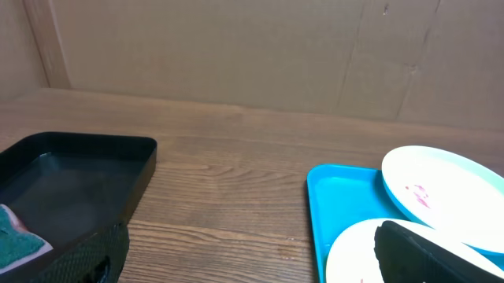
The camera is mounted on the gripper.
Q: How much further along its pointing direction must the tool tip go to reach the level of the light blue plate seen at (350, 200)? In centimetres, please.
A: Around 21.3 cm to go.
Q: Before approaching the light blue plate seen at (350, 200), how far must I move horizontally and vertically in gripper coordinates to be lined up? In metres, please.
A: Aligning the claw with the light blue plate seen at (350, 200) in the gripper's frame takes 0.136 m right and 0.157 m down.
